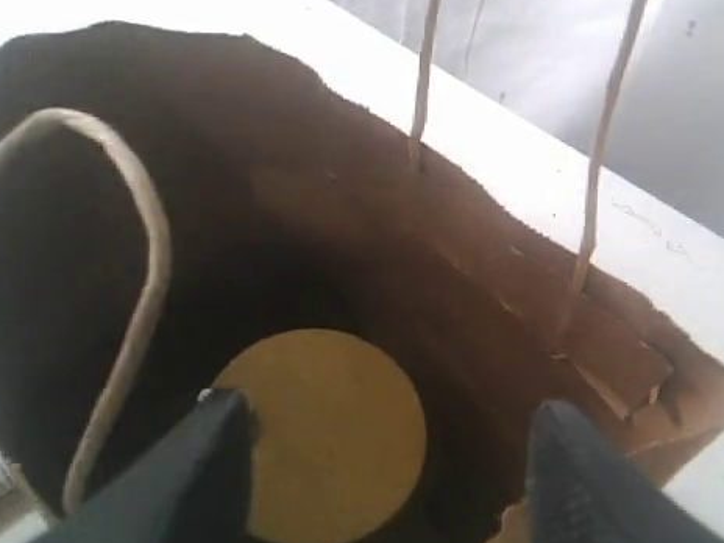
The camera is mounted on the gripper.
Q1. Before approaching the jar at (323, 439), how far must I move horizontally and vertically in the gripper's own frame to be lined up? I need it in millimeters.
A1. 27 millimeters left and 105 millimeters down

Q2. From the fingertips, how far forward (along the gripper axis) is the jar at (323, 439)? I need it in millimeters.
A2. 161 millimeters

